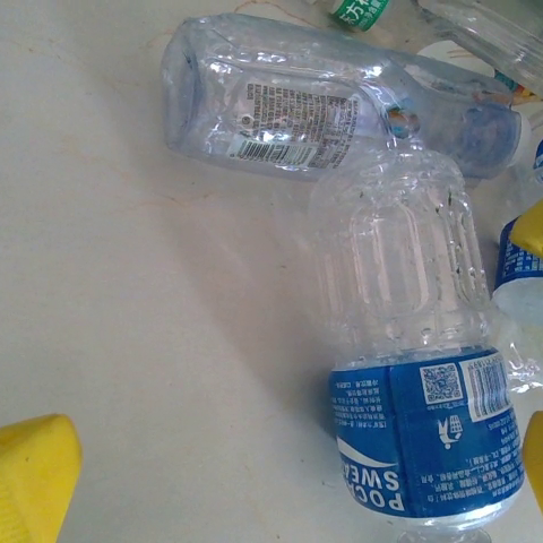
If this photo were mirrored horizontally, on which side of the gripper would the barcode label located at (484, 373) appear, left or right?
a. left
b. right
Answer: a.
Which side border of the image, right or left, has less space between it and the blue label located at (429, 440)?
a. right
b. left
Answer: a.
